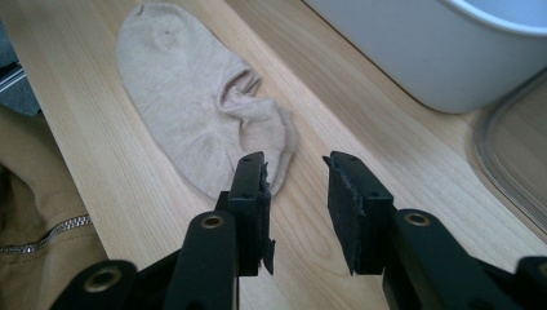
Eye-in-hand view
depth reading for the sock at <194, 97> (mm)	209
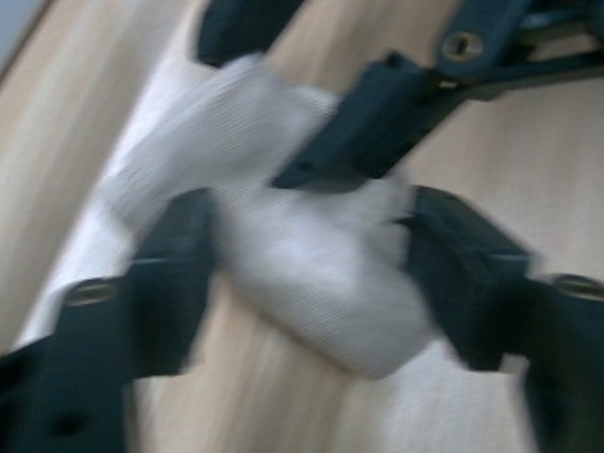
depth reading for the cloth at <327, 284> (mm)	95
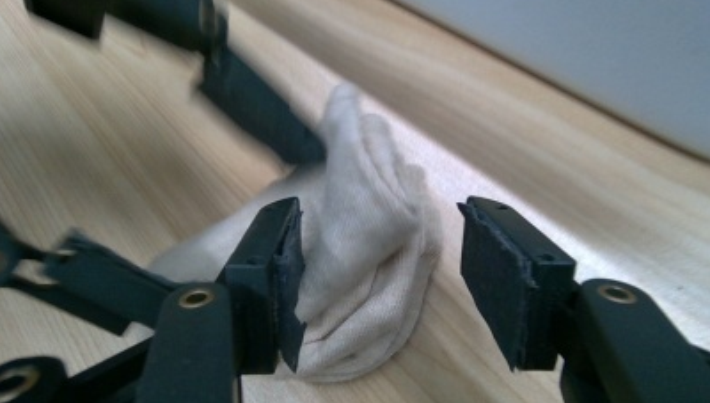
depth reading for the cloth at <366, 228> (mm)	82
